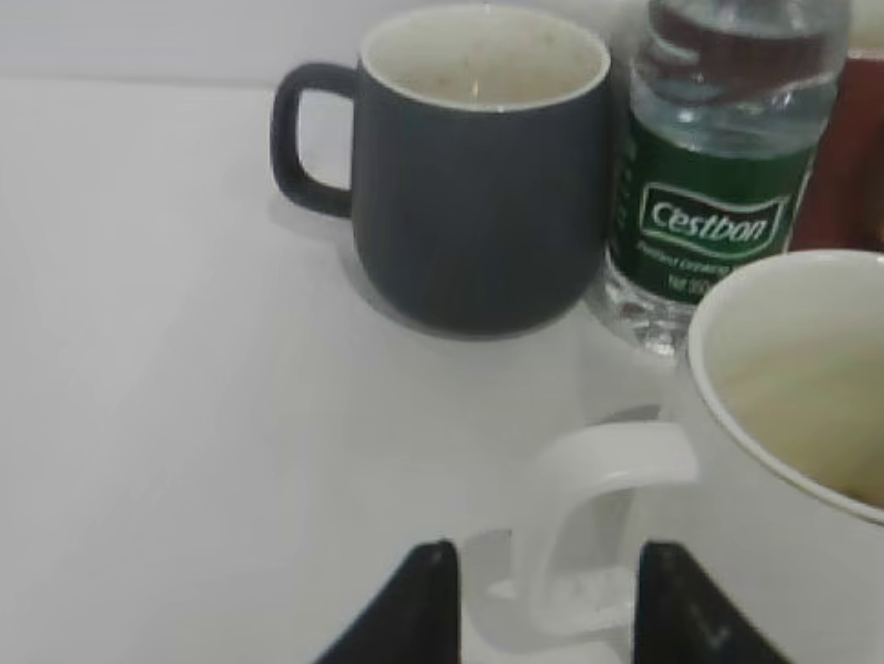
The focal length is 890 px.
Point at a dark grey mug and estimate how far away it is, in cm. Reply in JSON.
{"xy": [476, 201], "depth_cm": 26.7}
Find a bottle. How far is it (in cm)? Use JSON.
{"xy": [739, 55], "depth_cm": 23.9}
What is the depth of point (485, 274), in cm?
28.3
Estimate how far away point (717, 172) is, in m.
0.26
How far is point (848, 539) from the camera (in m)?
0.15
